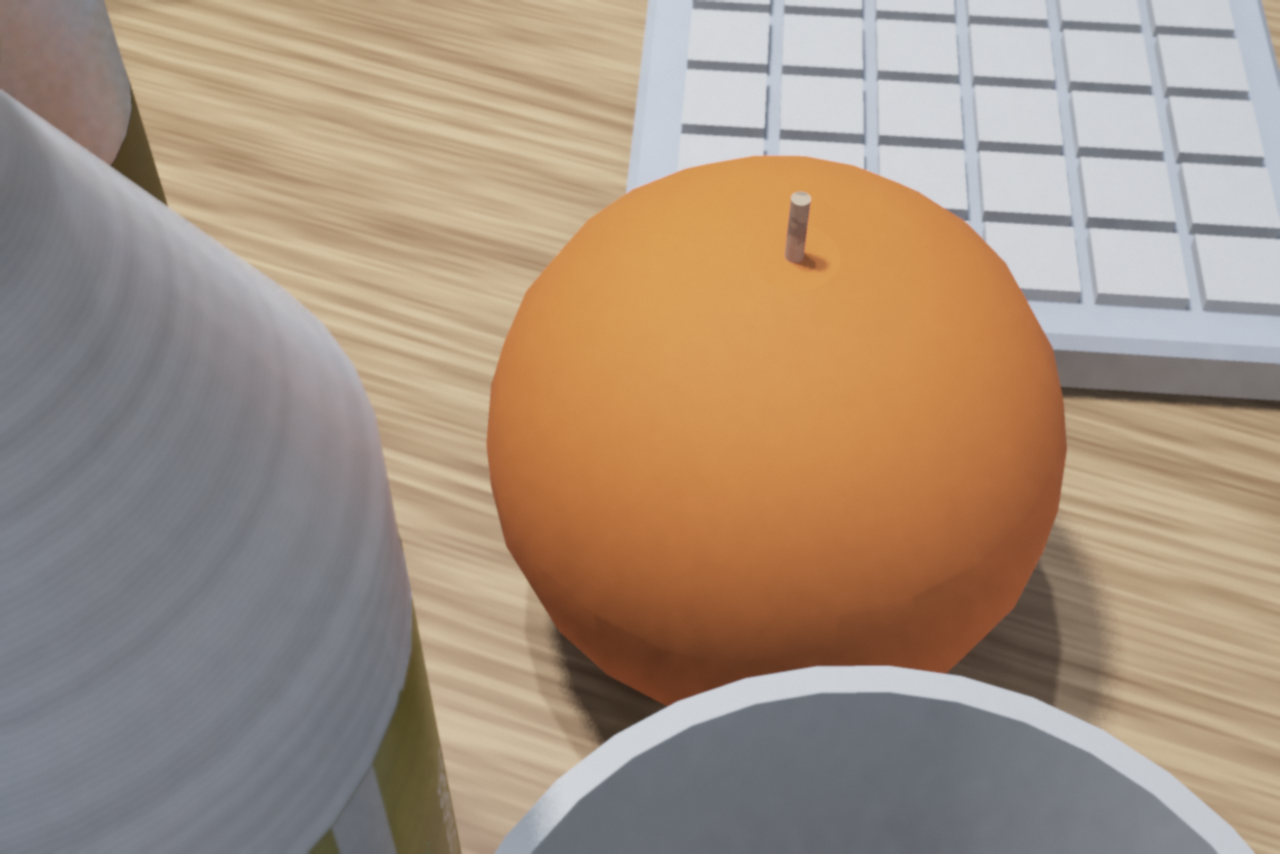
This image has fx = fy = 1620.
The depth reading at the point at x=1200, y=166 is 31 cm.
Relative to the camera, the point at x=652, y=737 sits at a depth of 16 cm.
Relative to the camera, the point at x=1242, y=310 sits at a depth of 29 cm.
